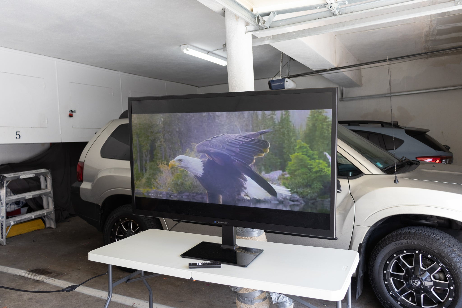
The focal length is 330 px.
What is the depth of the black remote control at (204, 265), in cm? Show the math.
Opposite edges: (188, 265), (221, 264)
Actual span across the view ≈ 18.4 cm
Span in the image = √((221 - 188)² + (265 - 264)²) = 33 px
Depth = focal length · actual span / span in the image = 330 · 18.4 / 33 = 184.0 cm
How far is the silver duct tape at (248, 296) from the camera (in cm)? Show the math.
Opposite edges: (229, 286), (267, 299)
Actual span across the view ≈ 26.0 cm
Span in the image = √((267 - 229)² + (299 - 286)²) = 40 px
Depth = focal length · actual span / span in the image = 330 · 26.0 / 40 = 214.5 cm
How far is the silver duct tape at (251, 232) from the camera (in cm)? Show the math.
Opposite edges: (235, 229), (264, 232)
Actual span across the view ≈ 20.9 cm
Span in the image = √((264 - 235)² + (232 - 229)²) = 29 px
Depth = focal length · actual span / span in the image = 330 · 20.9 / 29 = 237.8 cm
